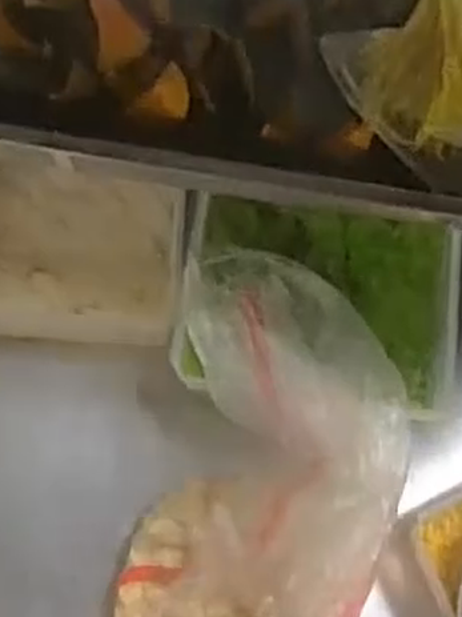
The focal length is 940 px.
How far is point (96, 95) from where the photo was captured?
0.666m

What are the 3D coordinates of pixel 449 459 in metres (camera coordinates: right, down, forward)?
(0.250, 0.171, 1.052)

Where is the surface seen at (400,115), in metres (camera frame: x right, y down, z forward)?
(0.114, -0.129, 0.647)

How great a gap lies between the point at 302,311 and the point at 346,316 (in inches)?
1.49

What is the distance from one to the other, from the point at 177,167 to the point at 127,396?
0.966ft

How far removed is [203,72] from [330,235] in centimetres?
28.6

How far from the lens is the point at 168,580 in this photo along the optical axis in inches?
33.05

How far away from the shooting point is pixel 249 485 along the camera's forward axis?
2.650ft

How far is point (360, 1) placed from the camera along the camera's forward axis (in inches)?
26.75

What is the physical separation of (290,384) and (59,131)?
271 mm

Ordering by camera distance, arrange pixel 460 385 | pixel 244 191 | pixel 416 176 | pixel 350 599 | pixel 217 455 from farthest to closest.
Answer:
pixel 460 385
pixel 217 455
pixel 350 599
pixel 244 191
pixel 416 176

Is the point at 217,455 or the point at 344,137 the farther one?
the point at 217,455

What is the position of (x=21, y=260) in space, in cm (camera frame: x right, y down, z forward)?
(-19.7, -4.3, 93.2)

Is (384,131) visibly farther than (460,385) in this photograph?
No

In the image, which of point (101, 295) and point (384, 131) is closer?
point (384, 131)

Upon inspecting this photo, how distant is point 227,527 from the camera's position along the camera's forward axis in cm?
78.6

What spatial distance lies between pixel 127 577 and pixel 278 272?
0.308m

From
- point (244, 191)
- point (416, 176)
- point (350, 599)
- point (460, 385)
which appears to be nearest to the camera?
point (416, 176)

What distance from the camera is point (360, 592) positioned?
0.806m

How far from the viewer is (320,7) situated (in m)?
0.684

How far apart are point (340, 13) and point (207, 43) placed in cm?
9.9

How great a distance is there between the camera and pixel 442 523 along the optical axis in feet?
2.801

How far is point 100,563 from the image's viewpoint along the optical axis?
0.893 m
